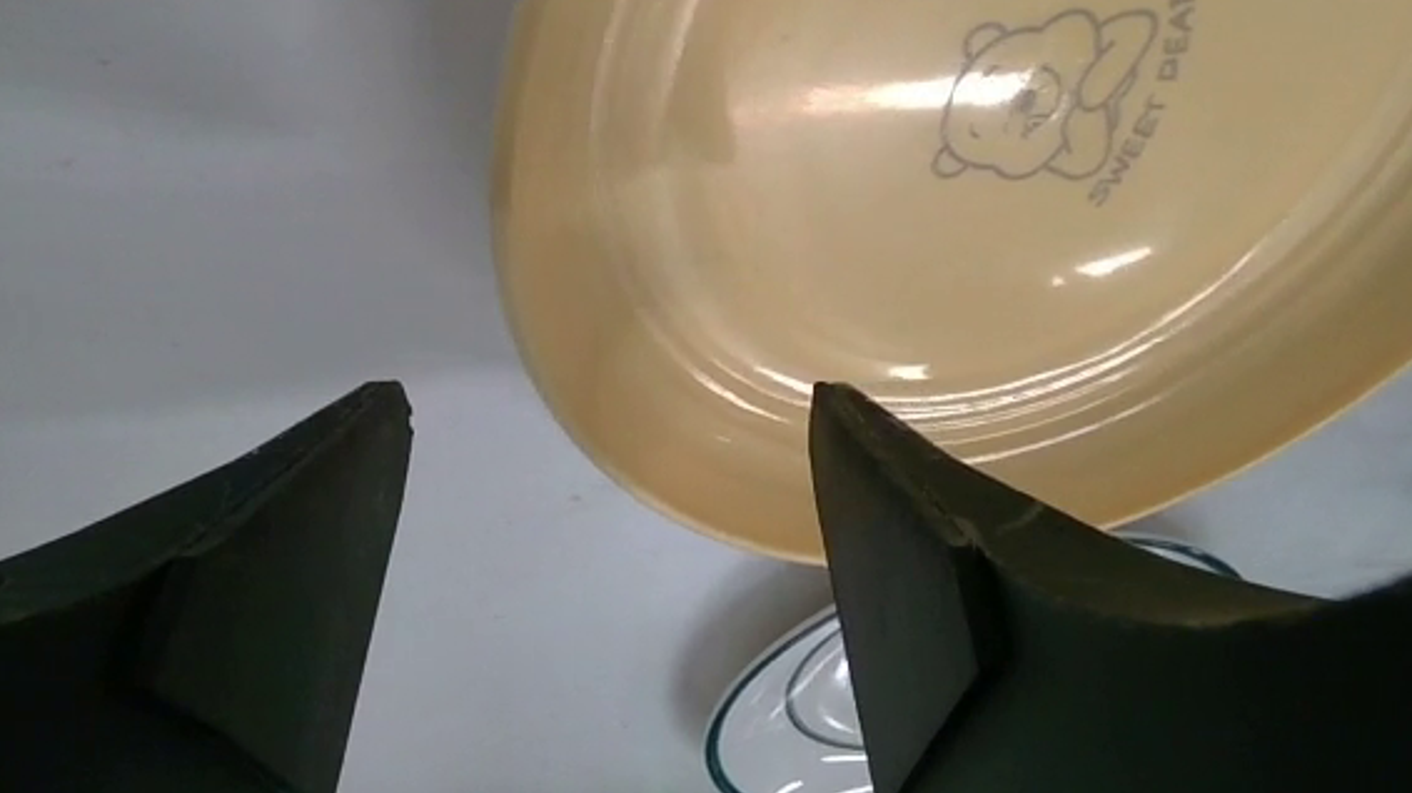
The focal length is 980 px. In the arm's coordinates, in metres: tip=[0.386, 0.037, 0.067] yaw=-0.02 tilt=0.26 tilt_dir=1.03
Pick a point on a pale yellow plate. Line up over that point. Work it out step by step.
Pale yellow plate: pixel (969, 71)
Going straight down, the gripper lands at: (591, 328)
Gap right in the picture ~ 0.066 m
Gap up in the picture ~ 0.034 m
Picture right, in the arm's axes = (cos(yaw), sin(yaw)) = (cos(-0.02), sin(-0.02)) = (1.000, -0.020)
Picture up, in the arm's axes = (-sin(yaw), cos(yaw)) = (0.020, 1.000)
Move = gap right * picture right + gap up * picture up = 0.066 * (1.000, -0.020) + 0.034 * (0.020, 1.000) = (0.067, 0.033) m
Target = tip + move = (0.386, 0.037) + (0.067, 0.033) = (0.453, 0.070) m
Distance to move = sqrt(0.067**2 + 0.033**2) = 0.075 m
Lined up already (within 0.02 m)? 0.075 >= 0.02, so no
